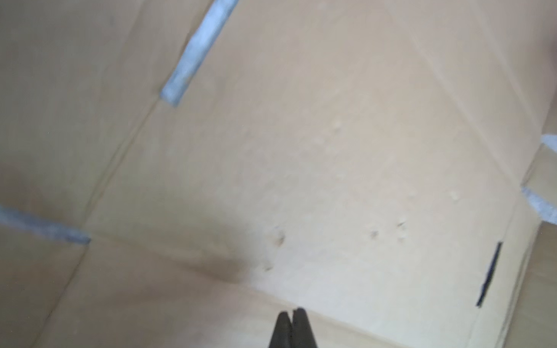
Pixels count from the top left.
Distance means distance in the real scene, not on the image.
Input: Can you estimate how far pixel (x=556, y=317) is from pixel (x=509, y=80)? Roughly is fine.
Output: 21 cm.
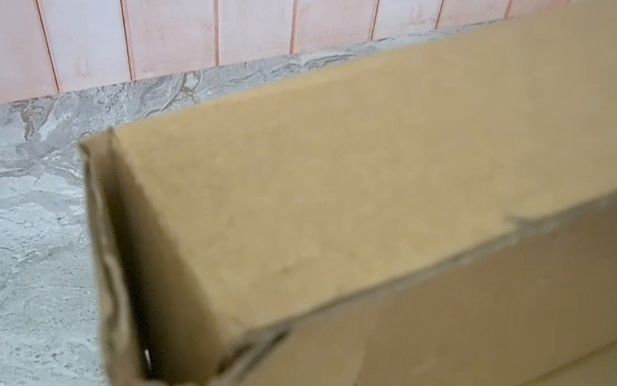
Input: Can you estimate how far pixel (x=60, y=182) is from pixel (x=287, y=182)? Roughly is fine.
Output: 27 cm.
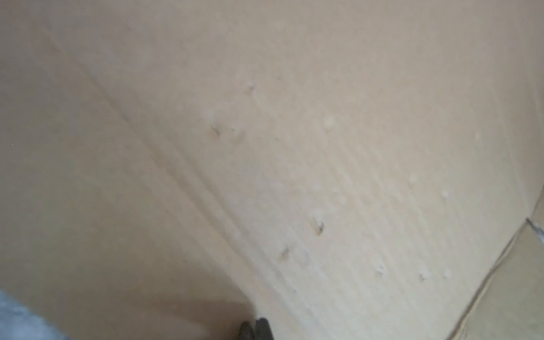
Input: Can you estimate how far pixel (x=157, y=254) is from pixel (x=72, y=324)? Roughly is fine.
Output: 3 cm.
